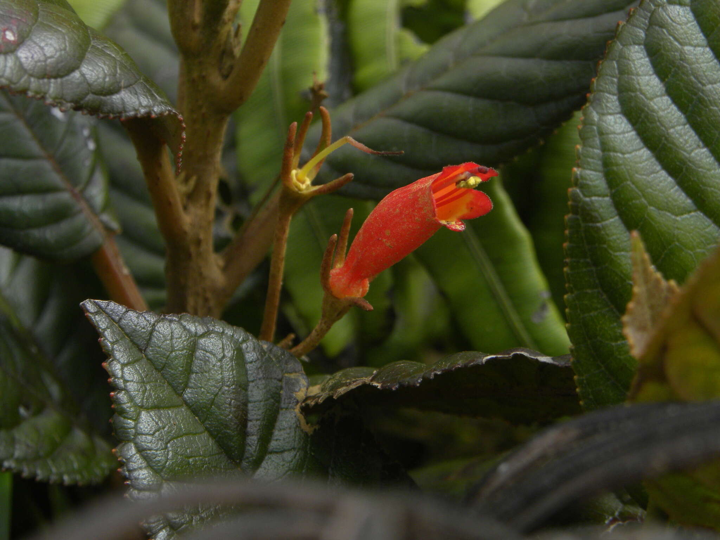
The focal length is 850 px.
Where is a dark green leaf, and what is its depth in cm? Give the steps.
Position in the image: (459, 387)
Edges: (310, 389), (574, 385)
Size in the image = √((574 - 310)² + (389 - 385)²) = 264 px
Actual size ≈ 4.1 cm
Depth = focal length × actual size / size in the image = 850 × 4.1 / 264 = 13.2 cm
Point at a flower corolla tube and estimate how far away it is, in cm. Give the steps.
Position in the image: (411, 224)
Edges: (329, 284), (489, 168)
Size in the image = √((489 - 329)² + (284 - 168)²) = 198 px
Actual size ≈ 3.0 cm
Depth = focal length × actual size / size in the image = 850 × 3.0 / 198 = 12.9 cm
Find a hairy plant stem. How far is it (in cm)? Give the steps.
Position in the image: (278, 261)
Edges: (265, 340), (290, 191)
Size in the image = √((290 - 265)² + (340 - 191)²) = 151 px
Actual size ≈ 2.4 cm
Depth = focal length × actual size / size in the image = 850 × 2.4 / 151 = 13.5 cm
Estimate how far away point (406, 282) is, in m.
0.20
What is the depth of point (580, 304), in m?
0.12
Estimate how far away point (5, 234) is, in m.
0.15
